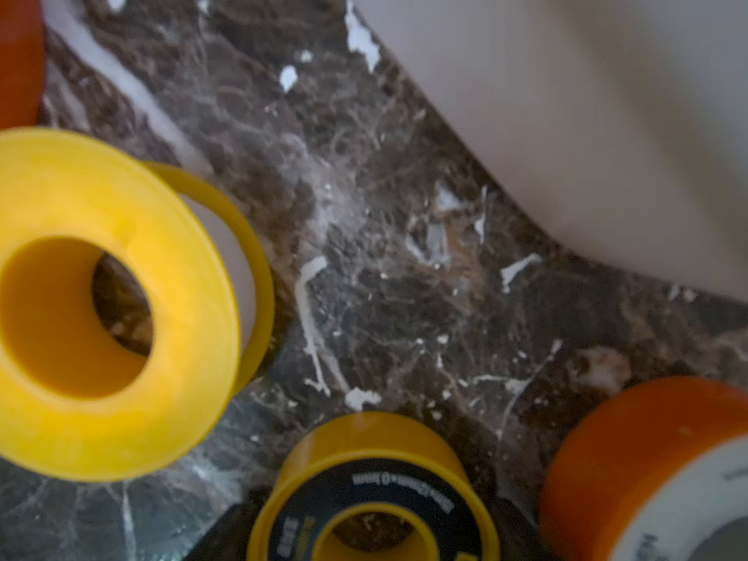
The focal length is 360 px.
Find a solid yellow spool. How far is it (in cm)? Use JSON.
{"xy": [65, 303], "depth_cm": 7.3}
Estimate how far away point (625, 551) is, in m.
0.075
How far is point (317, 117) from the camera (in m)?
0.079
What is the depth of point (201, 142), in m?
0.080
